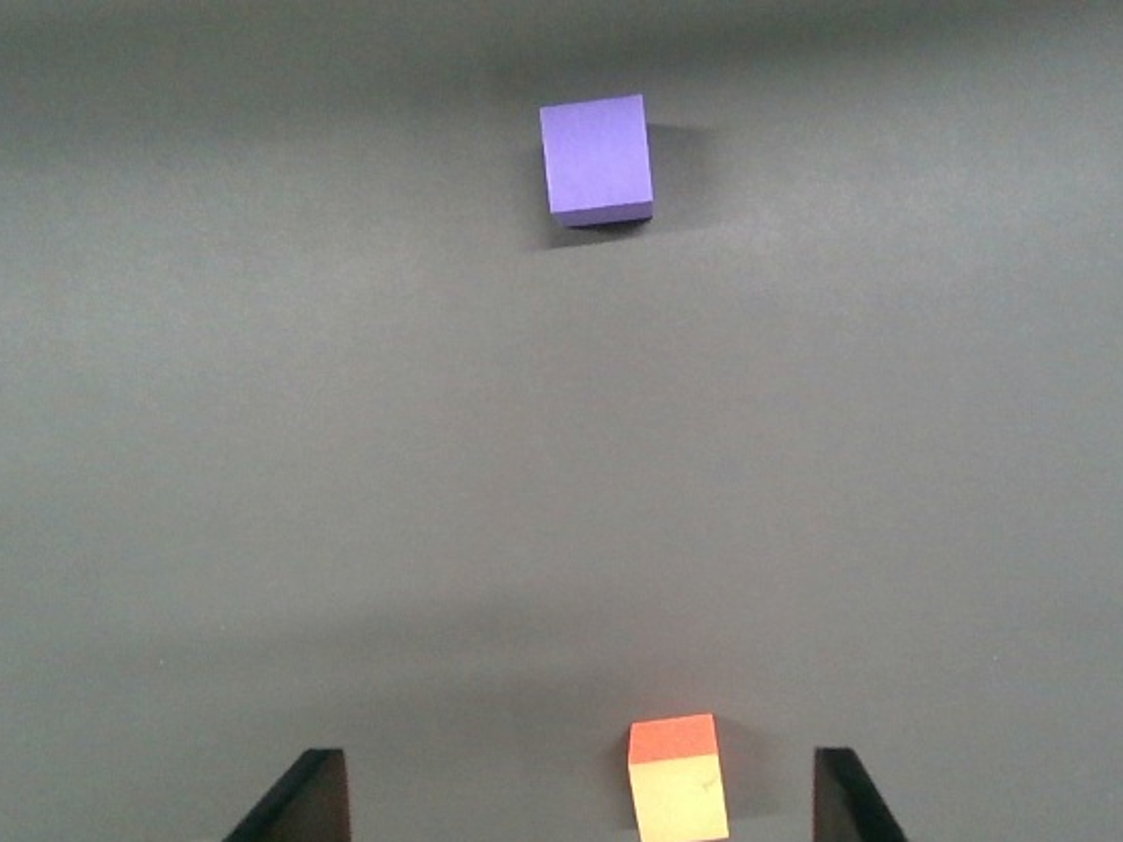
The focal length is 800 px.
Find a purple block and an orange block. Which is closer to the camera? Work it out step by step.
Purple block: at (596, 142), depth ≈ 46.0 cm
Orange block: at (678, 791), depth ≈ 53.3 cm
Depths: 46.0 < 53.3
Closer: purple block
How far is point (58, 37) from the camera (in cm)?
52.7
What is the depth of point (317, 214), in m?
0.537
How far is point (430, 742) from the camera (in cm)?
60.3
